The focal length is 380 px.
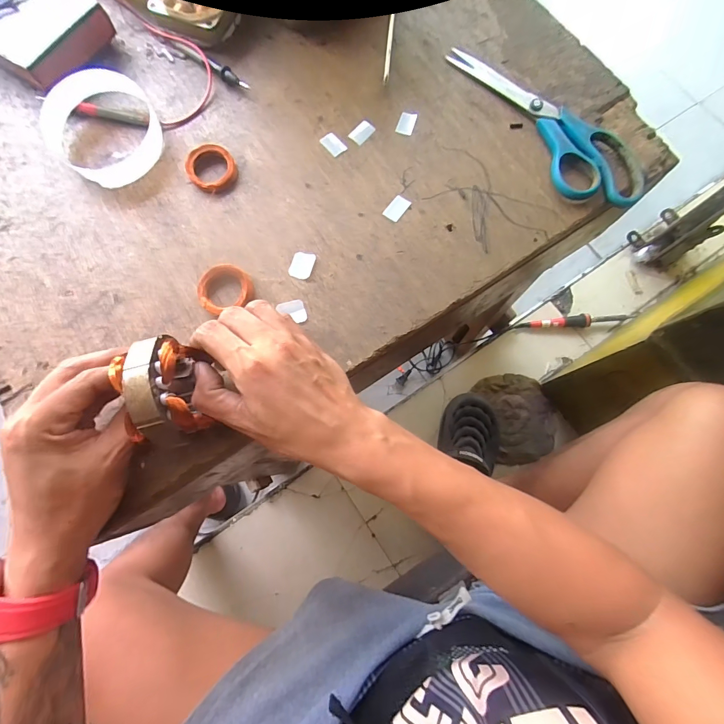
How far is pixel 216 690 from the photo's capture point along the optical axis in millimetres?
373

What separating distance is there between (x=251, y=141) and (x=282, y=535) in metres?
0.675

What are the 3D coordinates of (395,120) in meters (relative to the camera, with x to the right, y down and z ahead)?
(0.033, -0.238, 0.372)

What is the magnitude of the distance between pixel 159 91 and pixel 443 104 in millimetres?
287

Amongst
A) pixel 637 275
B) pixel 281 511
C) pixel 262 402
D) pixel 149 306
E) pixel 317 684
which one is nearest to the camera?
pixel 262 402

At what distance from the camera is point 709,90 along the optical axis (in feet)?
4.166

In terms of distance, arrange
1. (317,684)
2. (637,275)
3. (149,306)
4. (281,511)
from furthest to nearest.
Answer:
(637,275) > (281,511) > (317,684) > (149,306)

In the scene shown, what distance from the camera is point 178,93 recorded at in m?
0.383

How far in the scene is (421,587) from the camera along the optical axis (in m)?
0.497

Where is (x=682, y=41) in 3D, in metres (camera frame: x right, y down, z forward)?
(1.086, -1.084, 1.281)

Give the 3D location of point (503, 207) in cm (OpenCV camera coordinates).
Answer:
(13.1, -14.3, 35.0)

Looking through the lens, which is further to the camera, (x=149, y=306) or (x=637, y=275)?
(x=637, y=275)

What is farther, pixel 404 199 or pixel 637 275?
pixel 637 275

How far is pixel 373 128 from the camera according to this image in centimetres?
37.1

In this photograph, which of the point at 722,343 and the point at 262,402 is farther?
the point at 722,343

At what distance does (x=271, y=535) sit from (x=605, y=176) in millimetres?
765

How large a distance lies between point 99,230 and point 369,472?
328mm

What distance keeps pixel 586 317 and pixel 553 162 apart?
0.564 meters

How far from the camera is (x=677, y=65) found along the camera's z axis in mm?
1304

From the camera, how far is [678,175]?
1216mm

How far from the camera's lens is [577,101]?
1.234 feet

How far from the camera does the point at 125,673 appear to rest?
1.198ft

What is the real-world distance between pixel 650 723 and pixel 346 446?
236mm
